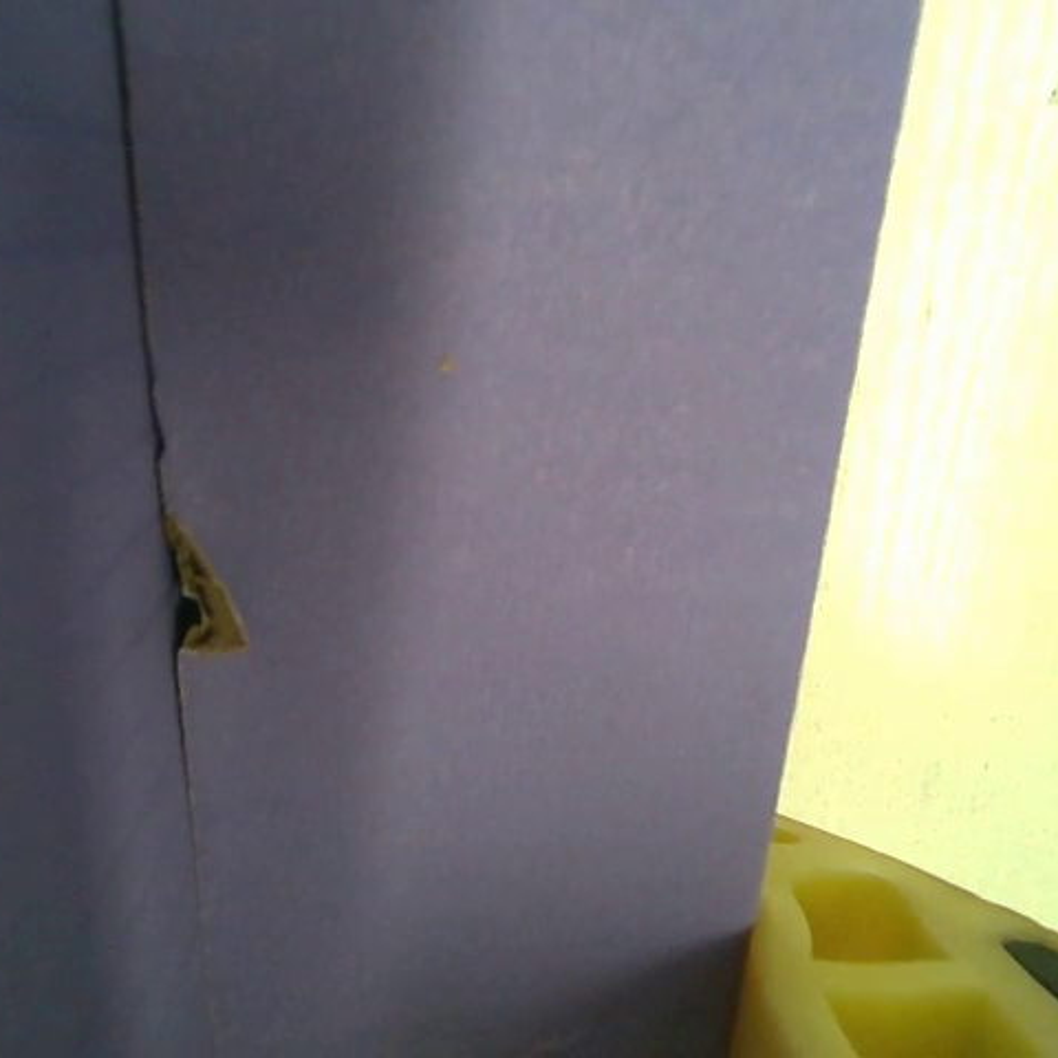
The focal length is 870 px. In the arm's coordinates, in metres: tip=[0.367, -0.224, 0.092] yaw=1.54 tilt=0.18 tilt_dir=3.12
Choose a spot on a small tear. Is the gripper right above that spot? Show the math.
Small tear: pixel (210, 607)
Going straight down, the gripper lands at: (471, 849)
Error right in the image ≈ -0.016 m
Error up in the image ≈ 0.039 m
Image right, in the arm's axes = (cos(yaw), sin(yaw)) = (cos(1.54), sin(1.54)) = (0.031, 1.000)
Image up, in the arm's axes = (-sin(yaw), cos(yaw)) = (-1.000, 0.031)
Move = error right × image right + error up × image up = -0.016 × (0.031, 1.000) + 0.039 × (-1.000, 0.031) = (-0.039, -0.015) m
Target = tip + move = (0.367, -0.224) + (-0.039, -0.015) = (0.328, -0.239) m
Distance to move = √((-0.039)² + (-0.015)²) = 0.042 m
Lined up (within 0.02 m)? 0.042 ≥ 0.02, so no
